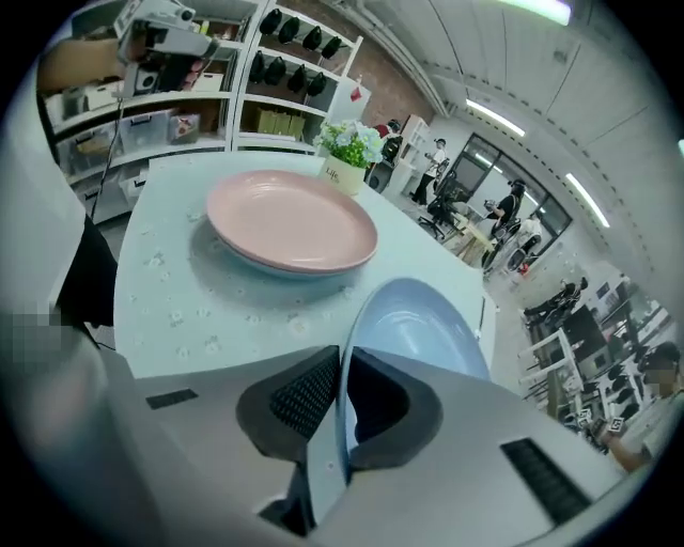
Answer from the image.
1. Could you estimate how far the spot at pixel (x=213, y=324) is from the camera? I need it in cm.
12.6 cm
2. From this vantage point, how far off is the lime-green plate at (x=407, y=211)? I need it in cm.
This image doesn't seem to have a lime-green plate in it.
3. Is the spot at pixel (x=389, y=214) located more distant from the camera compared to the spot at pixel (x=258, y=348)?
Yes
